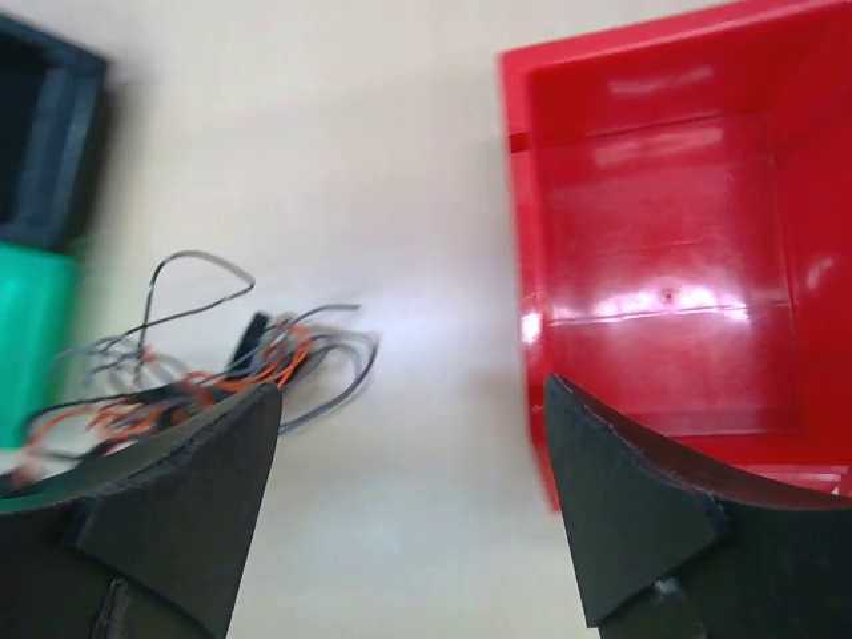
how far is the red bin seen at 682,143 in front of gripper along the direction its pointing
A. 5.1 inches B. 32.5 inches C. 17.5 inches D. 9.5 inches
A
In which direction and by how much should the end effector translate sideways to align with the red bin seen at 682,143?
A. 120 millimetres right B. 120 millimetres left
A
